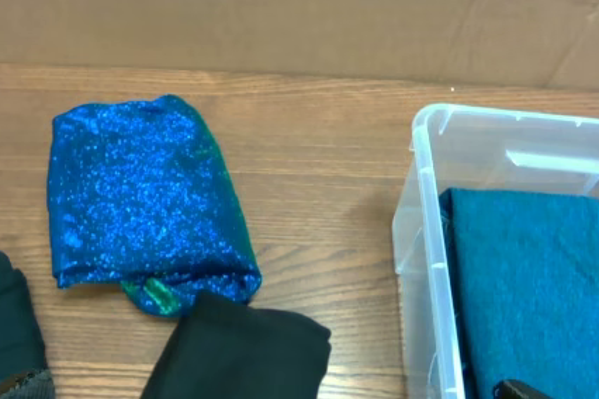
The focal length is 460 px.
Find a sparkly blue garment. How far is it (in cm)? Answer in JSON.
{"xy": [148, 226], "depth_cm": 39.1}
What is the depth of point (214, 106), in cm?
55.2
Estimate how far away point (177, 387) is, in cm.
33.7
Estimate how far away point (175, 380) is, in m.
0.340
